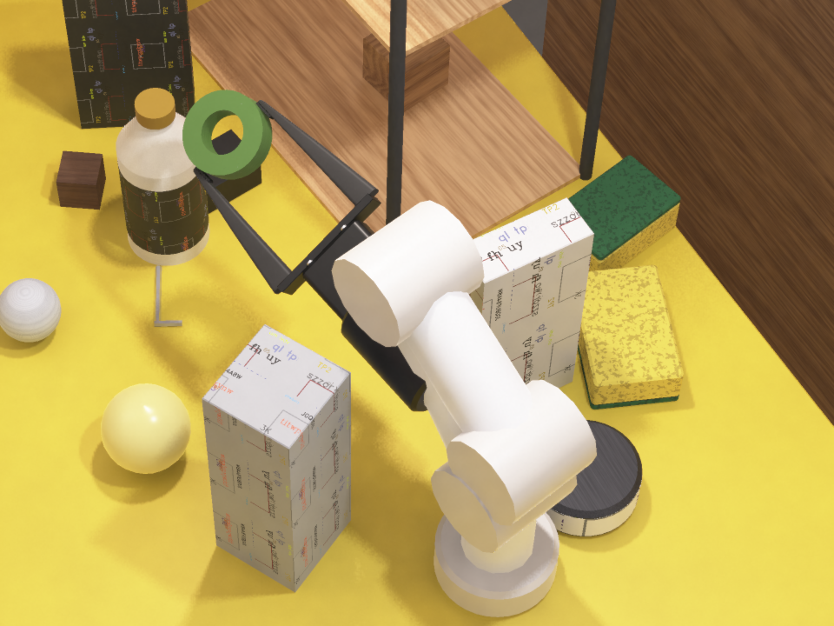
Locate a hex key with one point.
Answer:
(158, 303)

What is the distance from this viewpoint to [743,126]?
2275 millimetres

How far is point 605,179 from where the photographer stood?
1824 mm

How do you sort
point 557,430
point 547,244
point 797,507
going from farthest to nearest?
point 797,507, point 547,244, point 557,430

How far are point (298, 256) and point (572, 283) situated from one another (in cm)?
27.6

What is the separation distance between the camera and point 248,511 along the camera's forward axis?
1.592 meters

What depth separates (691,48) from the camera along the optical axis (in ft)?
7.560

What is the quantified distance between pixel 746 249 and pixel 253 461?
3.211ft

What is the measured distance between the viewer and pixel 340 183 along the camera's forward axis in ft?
5.173

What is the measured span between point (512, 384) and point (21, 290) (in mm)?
440

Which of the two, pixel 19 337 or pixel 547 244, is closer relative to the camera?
pixel 547 244

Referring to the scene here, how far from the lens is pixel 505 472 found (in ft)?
4.853

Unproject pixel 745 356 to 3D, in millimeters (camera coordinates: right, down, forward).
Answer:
(257, 34, 1777)

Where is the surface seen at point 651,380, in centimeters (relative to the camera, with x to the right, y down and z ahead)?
(17.7, 5.1, 172.1)

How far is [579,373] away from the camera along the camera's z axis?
1763 millimetres

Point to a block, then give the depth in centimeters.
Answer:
(81, 180), 181.9 centimeters

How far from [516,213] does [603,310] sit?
0.456 ft

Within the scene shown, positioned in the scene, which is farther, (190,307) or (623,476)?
(190,307)

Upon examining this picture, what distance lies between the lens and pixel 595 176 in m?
1.876
